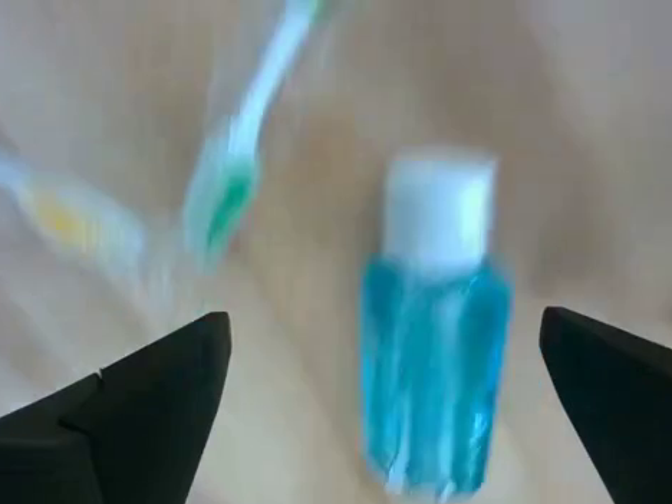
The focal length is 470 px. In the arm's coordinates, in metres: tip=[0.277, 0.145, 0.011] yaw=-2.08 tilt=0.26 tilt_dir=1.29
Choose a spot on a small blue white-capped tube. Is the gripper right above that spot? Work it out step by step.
Small blue white-capped tube: pixel (430, 345)
Where the gripper would land: (401, 318)
Gap right in the picture: about 0.007 m
Gap up in the picture: about -0.006 m
Picture right, in the arm's axes = (cos(yaw), sin(yaw)) = (cos(-2.08), sin(-2.08)) = (-0.487, -0.873)
Picture up, in the arm's axes = (-sin(yaw), cos(yaw)) = (0.873, -0.487)
Move = gap right * picture right + gap up * picture up = 0.007 * (-0.487, -0.873) + (-0.006) * (0.873, -0.487) = (-0.009, -0.003) m
Target = tip + move = (0.277, 0.145) + (-0.009, -0.003) = (0.268, 0.142) m
Length of the move = sqrt((-0.009)^2 + (-0.003)^2) = 0.009 m
Lined up (within 0.02 m)? 0.009 < 0.02, so yes
